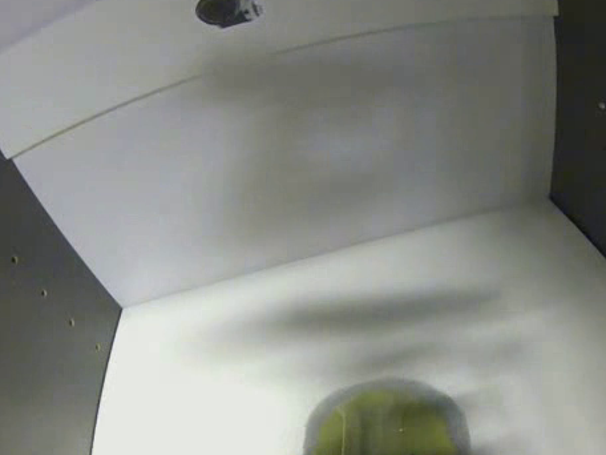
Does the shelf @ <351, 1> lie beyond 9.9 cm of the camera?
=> Yes
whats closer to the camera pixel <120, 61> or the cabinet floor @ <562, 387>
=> The cabinet floor @ <562, 387>
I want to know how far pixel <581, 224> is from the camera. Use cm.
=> 25.3 cm
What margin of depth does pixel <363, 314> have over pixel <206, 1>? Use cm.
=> 5.0 cm
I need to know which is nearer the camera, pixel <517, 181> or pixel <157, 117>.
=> Pixel <157, 117>
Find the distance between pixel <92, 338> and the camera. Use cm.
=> 26.6 cm
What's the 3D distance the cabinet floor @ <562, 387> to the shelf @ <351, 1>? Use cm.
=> 25.2 cm
